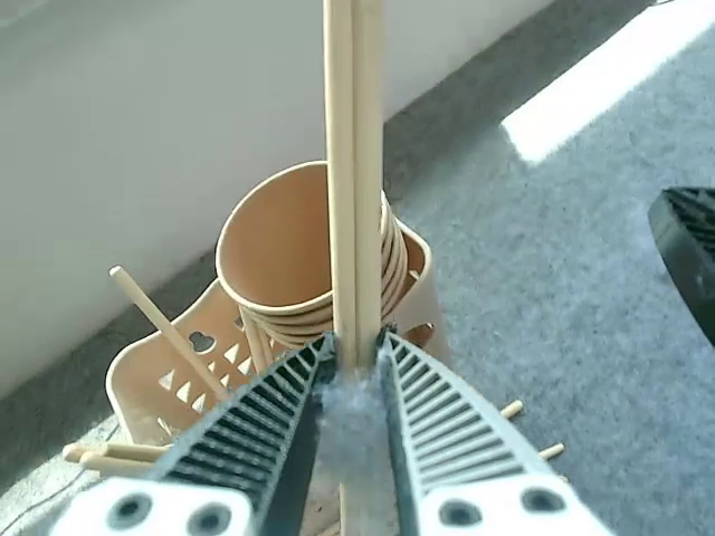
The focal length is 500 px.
Determine the distance from point (16, 322) to the beige basket seen at (168, 380). Round it. -> About 28cm, straight-line.
Determine the distance from point (35, 270) to the stacked paper cups seen at (302, 257). Round it. -> About 30cm, straight-line.
Determine the distance from point (712, 140) to point (397, 122). Round it. -> About 28cm, straight-line.
Determine the distance from point (520, 403) to point (221, 302). Round it. -> About 20cm, straight-line.
For the beige basket seen at (168, 380) and point (35, 270), whose distance to the camera is larger? -> Point (35, 270), it's more distant.
the depth at the stacked paper cups seen at (302, 257)? Round it. -> About 25cm.
